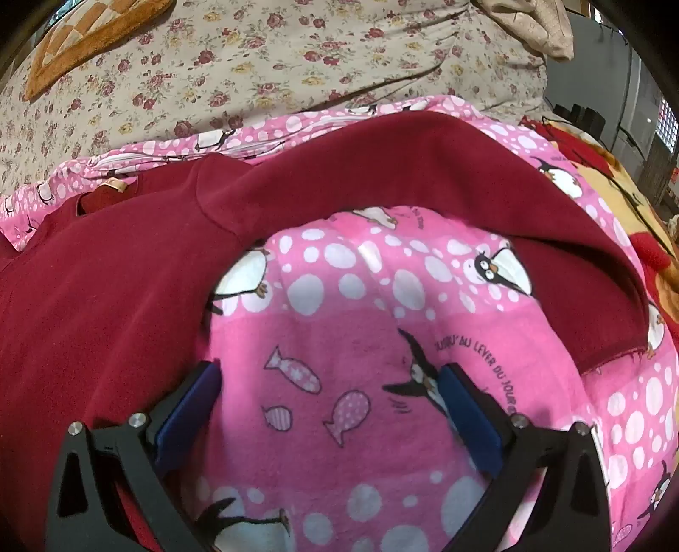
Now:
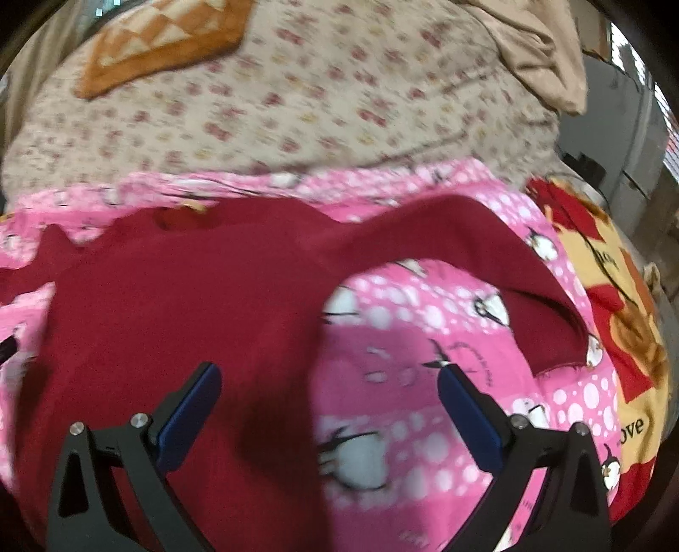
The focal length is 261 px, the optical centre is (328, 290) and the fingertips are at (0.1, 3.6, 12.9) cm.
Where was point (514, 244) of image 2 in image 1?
[527, 175]
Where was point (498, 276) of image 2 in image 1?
[507, 221]
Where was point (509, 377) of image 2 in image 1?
[545, 383]
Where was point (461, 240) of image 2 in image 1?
[446, 174]
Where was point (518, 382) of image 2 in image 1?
[560, 390]
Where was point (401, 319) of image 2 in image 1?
[343, 295]
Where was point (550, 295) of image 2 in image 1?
[590, 243]
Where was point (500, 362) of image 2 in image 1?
[531, 360]
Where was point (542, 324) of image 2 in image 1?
[583, 289]
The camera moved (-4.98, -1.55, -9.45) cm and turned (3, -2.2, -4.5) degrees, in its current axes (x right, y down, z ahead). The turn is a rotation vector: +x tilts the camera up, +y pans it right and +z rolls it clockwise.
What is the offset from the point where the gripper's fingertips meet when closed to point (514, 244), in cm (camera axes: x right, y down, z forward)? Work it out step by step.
Same point in image 1: (527, 175)
Lens distortion: too large to triangulate
Estimated depth ≈ 22.5 cm
Right of the camera ≈ 20.1 cm
Down from the camera ≈ -4.9 cm
Offset = (right, down, depth) − fingertips = (20.1, -4.9, 22.5) − (0.1, 3.6, 12.9) = (20.0, -8.5, 9.6) cm
Between the fingers? no
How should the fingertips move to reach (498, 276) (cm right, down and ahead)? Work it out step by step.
Same point in image 1: (507, 221)
Lens distortion: too large to triangulate
Estimated depth ≈ 23.9 cm
Right of the camera ≈ 18.5 cm
Down from the camera ≈ -1.5 cm
Offset = (right, down, depth) − fingertips = (18.5, -1.5, 23.9) − (0.1, 3.6, 12.9) = (18.4, -5.1, 11.0) cm
Between the fingers? no
